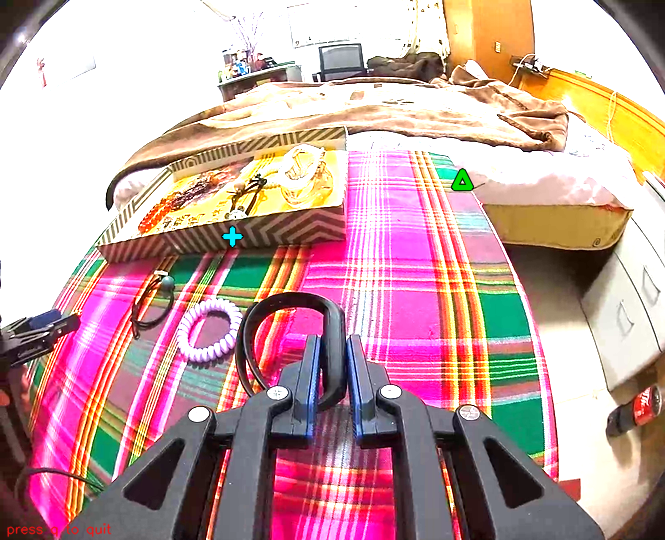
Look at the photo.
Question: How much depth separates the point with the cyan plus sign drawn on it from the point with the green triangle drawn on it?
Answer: 5.5 cm

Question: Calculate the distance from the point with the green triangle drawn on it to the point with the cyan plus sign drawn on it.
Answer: 26.5 cm

